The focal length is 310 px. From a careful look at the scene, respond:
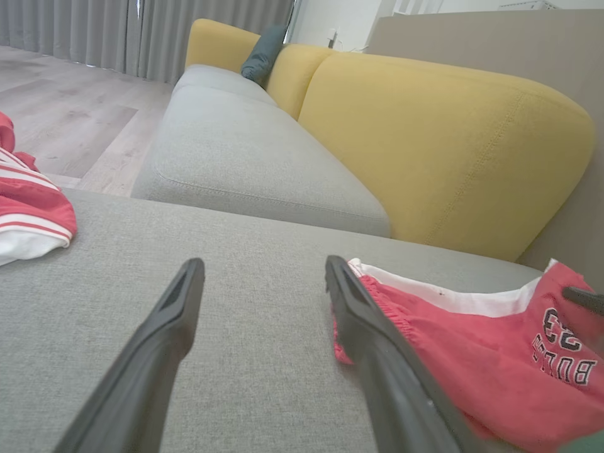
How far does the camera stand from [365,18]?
181.0 centimetres

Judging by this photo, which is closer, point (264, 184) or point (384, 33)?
point (264, 184)

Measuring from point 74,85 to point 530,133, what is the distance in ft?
8.929

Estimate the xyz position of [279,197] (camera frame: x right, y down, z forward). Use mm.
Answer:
(-45, -58, 613)

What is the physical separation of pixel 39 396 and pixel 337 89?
4.227 ft

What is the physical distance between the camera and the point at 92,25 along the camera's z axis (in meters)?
2.787

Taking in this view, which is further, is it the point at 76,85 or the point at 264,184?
the point at 76,85

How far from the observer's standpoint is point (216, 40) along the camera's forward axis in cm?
243.8

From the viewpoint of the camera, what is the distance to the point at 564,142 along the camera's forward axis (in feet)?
2.117

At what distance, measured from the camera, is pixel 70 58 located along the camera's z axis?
112.26 inches

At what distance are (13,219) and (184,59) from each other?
11.863 ft

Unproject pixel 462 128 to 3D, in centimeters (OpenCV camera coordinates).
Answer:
(32.3, -19.9, 67.1)

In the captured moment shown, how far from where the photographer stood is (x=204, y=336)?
218 mm

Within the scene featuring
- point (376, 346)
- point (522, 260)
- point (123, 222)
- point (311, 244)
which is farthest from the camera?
point (522, 260)

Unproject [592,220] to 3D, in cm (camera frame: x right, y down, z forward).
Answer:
(62.4, -1.2, 71.3)

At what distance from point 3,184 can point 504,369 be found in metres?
0.429

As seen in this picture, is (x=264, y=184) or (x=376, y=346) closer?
(x=376, y=346)

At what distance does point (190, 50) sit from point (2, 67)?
139.6 cm

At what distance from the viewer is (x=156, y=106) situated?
2301 mm

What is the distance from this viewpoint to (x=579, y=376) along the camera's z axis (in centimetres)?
26.6

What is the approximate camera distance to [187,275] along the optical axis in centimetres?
9.0

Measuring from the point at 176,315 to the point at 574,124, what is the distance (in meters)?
0.827

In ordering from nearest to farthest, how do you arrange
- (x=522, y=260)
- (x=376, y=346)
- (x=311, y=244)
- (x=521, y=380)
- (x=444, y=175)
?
(x=376, y=346) < (x=521, y=380) < (x=311, y=244) < (x=444, y=175) < (x=522, y=260)
